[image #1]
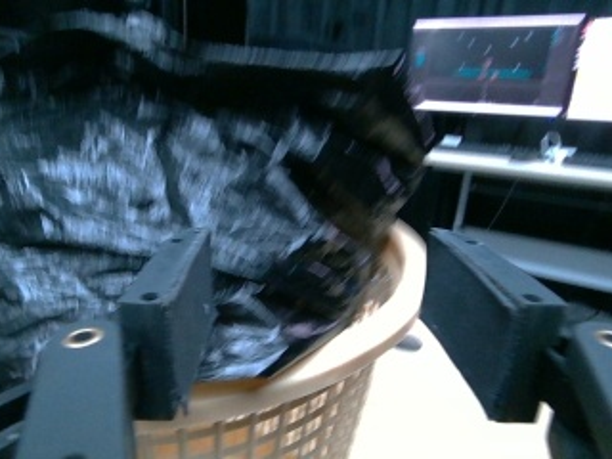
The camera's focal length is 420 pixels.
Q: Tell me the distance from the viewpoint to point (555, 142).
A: 5.5 ft
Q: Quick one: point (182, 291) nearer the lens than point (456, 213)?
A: yes
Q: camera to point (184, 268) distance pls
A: 0.3 ft
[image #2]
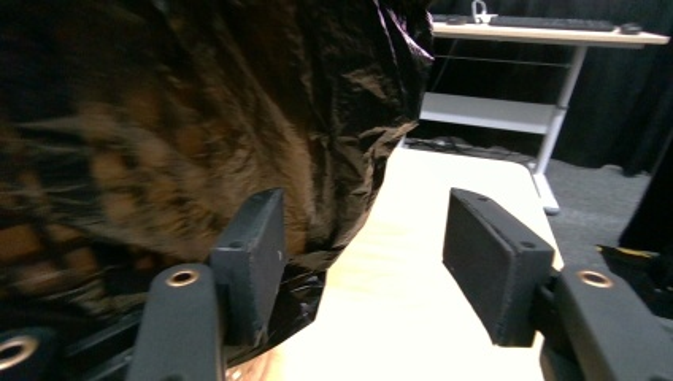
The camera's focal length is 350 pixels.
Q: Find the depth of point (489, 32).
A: 4.3 ft
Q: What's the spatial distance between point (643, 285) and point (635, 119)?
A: 3.3 ft
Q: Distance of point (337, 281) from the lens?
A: 1.1 ft
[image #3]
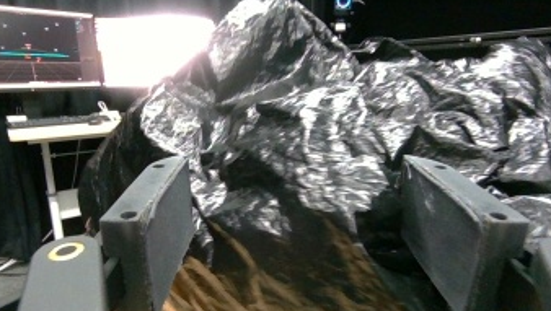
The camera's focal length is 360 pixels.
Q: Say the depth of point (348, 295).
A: 0.3 ft
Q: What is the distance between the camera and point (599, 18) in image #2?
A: 4.8 ft
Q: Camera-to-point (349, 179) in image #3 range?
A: 0.3 ft
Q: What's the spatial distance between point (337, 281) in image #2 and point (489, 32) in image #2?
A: 4.3 ft
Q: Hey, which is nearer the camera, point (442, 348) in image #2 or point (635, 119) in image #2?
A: point (442, 348) in image #2
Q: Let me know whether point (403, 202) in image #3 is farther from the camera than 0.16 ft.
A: yes
